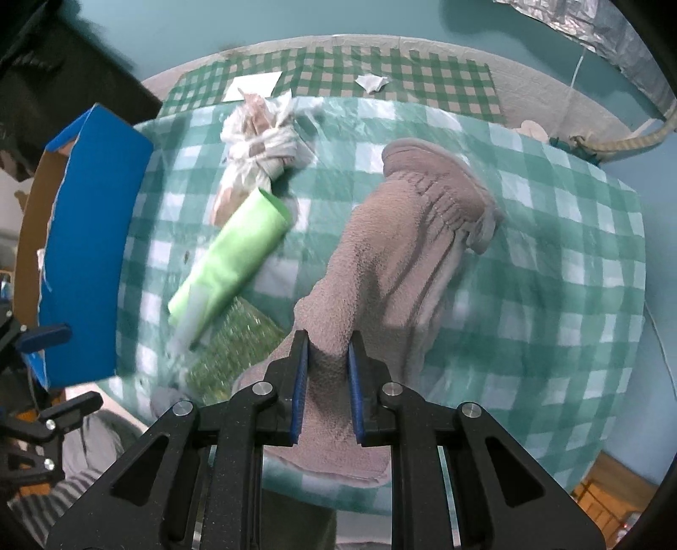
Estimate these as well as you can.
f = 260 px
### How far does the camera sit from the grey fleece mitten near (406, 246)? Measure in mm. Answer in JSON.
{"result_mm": 117}

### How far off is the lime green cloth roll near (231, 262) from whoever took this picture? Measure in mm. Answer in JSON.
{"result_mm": 198}

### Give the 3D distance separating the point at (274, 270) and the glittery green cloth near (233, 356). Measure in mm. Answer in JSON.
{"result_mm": 77}

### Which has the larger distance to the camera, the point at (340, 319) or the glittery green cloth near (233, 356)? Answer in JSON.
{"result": "glittery green cloth near (233, 356)"}

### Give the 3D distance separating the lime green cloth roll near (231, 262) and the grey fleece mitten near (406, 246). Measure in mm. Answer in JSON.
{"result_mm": 139}

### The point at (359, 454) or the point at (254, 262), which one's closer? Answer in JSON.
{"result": "point at (359, 454)"}

